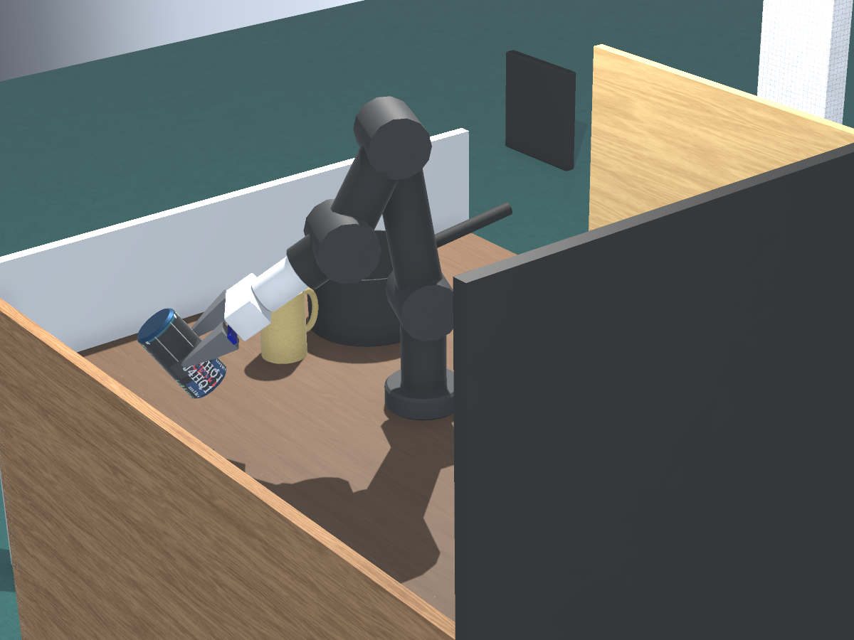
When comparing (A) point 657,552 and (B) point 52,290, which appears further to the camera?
(B) point 52,290

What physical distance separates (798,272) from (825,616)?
0.523 meters

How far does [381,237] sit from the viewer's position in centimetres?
307.4

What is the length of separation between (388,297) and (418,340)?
8.2 centimetres

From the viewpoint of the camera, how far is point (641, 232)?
194.5 cm

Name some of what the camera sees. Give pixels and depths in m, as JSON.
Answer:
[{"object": "mug", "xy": [289, 331], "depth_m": 2.874}]

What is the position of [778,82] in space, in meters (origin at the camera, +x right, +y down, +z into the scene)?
(0.870, -0.590, 4.687)

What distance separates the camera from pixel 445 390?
2735mm

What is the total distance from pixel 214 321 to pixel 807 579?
2.924 feet

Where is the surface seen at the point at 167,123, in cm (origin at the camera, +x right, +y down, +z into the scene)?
(-91.6, -69.5, 667.9)

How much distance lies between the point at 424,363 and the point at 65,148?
3995 mm

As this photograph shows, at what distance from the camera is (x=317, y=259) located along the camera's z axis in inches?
99.86

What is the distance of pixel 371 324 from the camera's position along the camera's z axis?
9.607 ft

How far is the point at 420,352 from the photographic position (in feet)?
8.869

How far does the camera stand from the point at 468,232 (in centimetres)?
306.0

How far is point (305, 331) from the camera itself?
114.37 inches

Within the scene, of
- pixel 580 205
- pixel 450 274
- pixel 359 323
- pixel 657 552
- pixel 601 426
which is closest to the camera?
pixel 601 426

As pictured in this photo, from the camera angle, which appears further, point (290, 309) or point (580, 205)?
point (580, 205)
